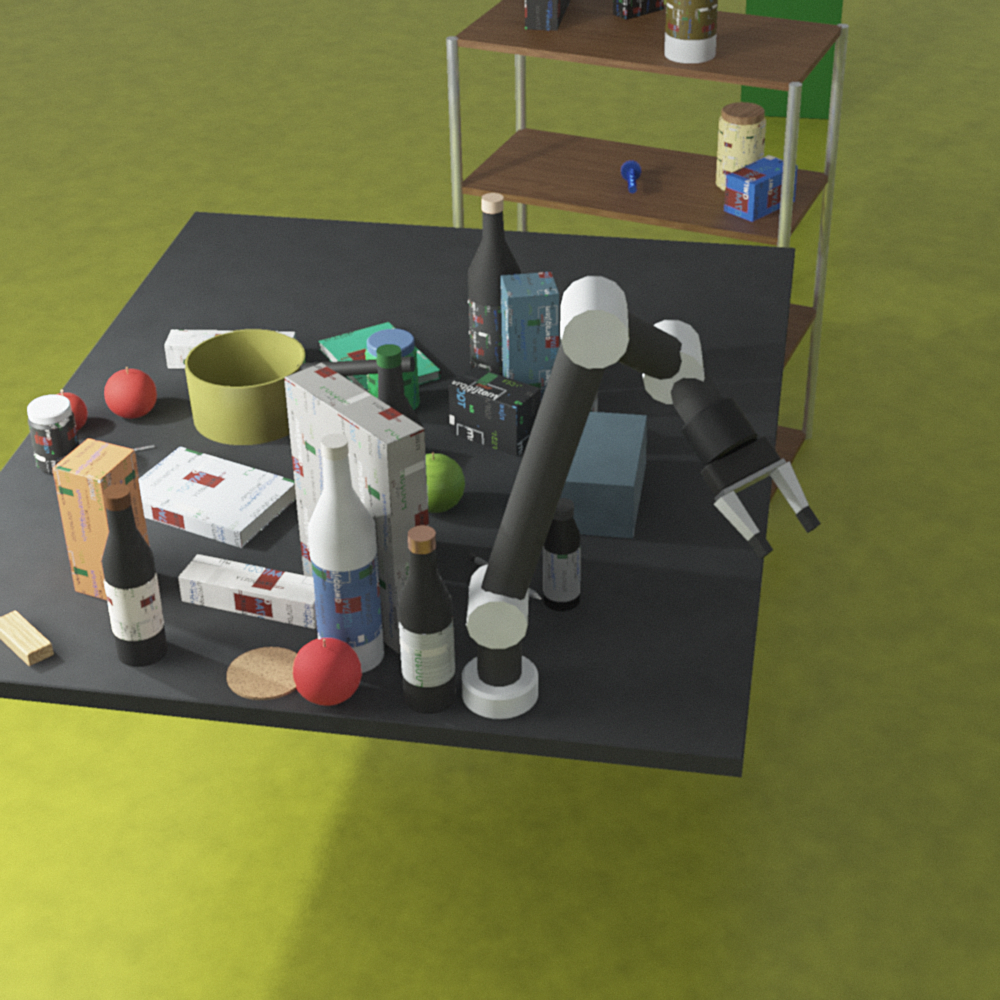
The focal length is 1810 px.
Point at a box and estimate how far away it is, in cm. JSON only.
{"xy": [249, 590], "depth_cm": 221.5}
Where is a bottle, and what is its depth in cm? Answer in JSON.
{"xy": [426, 629], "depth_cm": 200.7}
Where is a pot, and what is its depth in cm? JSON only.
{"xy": [252, 367], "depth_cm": 268.2}
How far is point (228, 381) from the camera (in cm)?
268.3
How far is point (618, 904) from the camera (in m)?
2.690
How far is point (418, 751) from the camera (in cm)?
297.9
